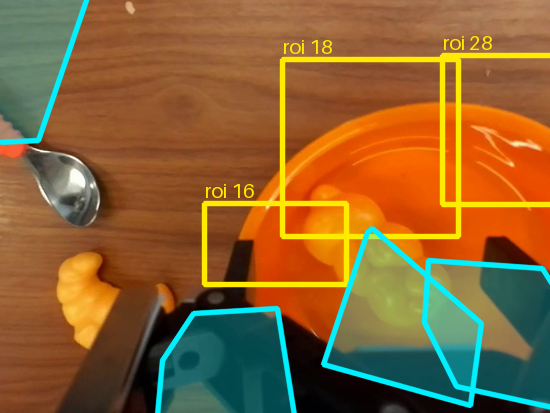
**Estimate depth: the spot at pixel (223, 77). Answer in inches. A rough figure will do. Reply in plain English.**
Depth: 8 in.

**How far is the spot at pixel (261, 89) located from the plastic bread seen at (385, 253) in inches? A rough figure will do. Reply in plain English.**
They're about 4 in apart.

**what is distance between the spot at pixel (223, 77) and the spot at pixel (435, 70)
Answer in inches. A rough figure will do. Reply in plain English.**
Roughly 4 in.

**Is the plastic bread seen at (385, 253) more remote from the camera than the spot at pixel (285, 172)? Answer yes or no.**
yes

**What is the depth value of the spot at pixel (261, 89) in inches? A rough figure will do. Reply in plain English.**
Around 8 in.

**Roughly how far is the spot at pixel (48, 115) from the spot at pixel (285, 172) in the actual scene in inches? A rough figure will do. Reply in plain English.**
6 in

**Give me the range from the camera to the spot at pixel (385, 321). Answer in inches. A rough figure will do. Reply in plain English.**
Its depth is about 8 in.

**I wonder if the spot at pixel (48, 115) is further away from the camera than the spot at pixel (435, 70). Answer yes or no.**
yes

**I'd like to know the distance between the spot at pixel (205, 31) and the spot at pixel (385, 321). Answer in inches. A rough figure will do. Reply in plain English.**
My estimate is 6 in.

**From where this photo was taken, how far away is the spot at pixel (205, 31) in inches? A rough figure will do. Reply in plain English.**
Around 8 in.

